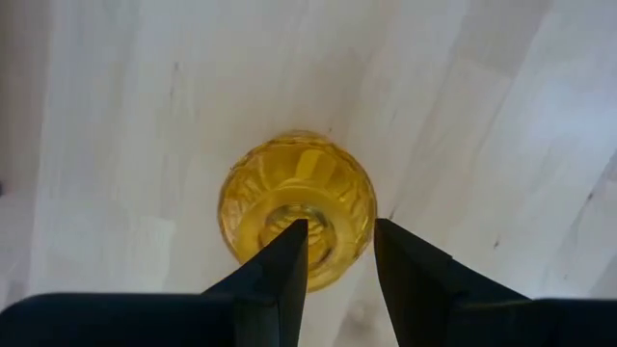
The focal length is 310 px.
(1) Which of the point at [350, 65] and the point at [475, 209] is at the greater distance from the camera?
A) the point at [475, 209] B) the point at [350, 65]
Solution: A)
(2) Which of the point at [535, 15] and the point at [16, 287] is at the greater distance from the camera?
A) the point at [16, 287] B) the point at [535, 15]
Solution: A)
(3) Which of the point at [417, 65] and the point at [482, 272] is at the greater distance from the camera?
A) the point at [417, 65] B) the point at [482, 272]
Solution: B)
